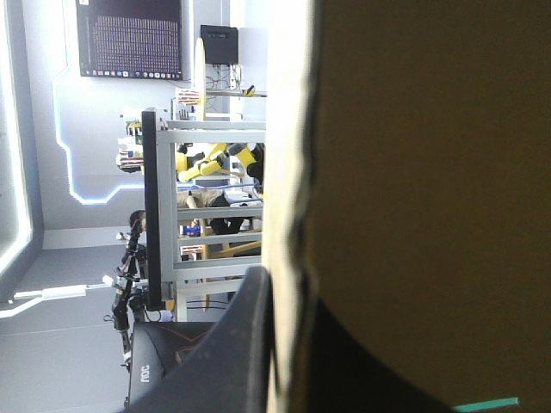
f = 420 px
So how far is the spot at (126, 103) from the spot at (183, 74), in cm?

About 101.0 centimeters apart.

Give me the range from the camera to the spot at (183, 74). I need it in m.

Looks like 6.771 meters.

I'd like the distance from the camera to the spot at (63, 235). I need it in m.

6.945 meters or so.

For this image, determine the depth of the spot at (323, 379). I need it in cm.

About 6.6 centimeters.

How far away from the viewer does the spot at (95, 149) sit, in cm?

It's 680.2 centimeters away.

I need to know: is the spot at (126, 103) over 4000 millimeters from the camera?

Yes

